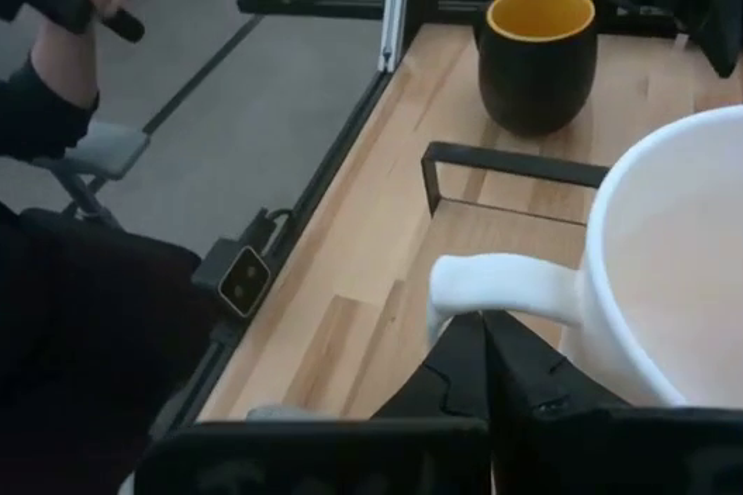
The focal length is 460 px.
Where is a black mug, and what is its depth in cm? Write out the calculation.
Location: (546, 65)
Edges: (479, 62), (595, 62)
Span in the image = 595 − 479 = 116 px
True span ≈ 9.9 cm
Distance from the camera = focal length × true span / span in the image = 460 × 9.9 / 116 = 39.3 cm
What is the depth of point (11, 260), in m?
0.583
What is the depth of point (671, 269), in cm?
13.2
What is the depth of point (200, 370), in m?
0.334
